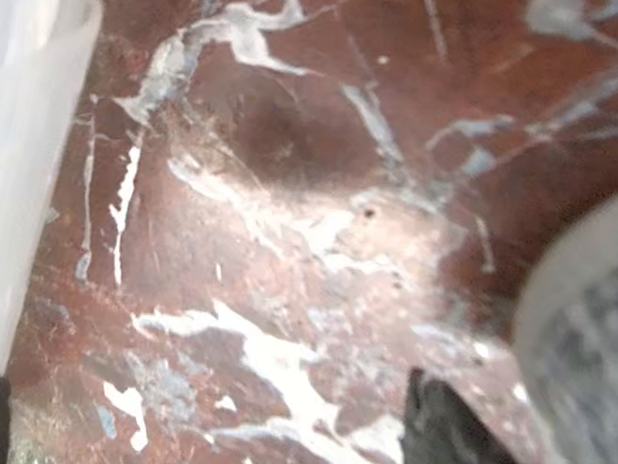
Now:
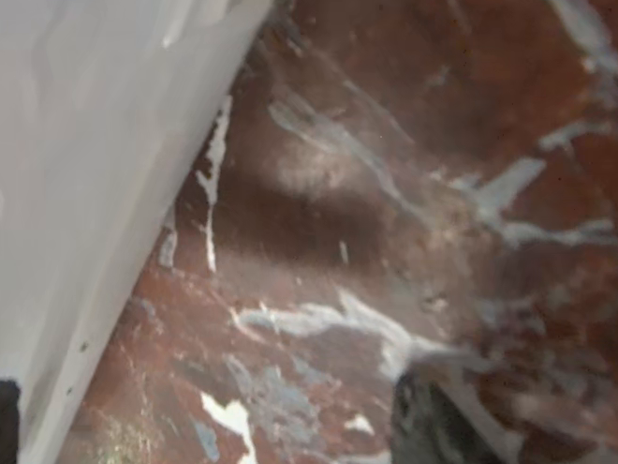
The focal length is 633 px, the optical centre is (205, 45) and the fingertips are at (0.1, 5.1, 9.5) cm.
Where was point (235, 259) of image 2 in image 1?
[137, 275]
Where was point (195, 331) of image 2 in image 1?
[101, 332]
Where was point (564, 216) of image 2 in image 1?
[364, 251]
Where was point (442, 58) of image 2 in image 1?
[289, 137]
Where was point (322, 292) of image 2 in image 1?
[201, 302]
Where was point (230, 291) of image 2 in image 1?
[132, 300]
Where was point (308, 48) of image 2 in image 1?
[197, 120]
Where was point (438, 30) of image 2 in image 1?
[287, 118]
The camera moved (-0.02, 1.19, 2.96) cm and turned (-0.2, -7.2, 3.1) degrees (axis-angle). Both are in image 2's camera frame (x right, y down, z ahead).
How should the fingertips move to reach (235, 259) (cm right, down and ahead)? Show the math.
In image 1: (137, 275)
Lens distortion: small, but non-square pixels can throw off triangulation
Depth by eye ≈ 10.7 cm
Right of the camera ≈ 0.5 cm
Down from the camera ≈ 3.4 cm
From the fingertips = (right, down, depth) - fingertips = (0.5, 3.4, 10.7) - (0.1, 5.1, 9.5) = (0.4, -1.7, 1.2) cm
Between the fingers? no
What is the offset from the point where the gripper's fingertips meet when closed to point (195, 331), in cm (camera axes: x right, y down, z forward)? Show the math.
In image 1: (101, 332)
Lens distortion: small
Corrected for the turn = (101, 332) rotated by (0.2, 7.2, -3.1) degrees = (197, 329)
Disparity in x = 197 - 195 = 2 px, too small to triangulate
Depth by eye ≈ 11.8 cm
Right of the camera ≈ -0.2 cm
Down from the camera ≈ 5.0 cm
From the fingertips = (right, down, depth) - fingertips = (-0.2, 5.0, 11.8) - (0.1, 5.1, 9.5) = (-0.3, -0.1, 2.3) cm
Between the fingers? no
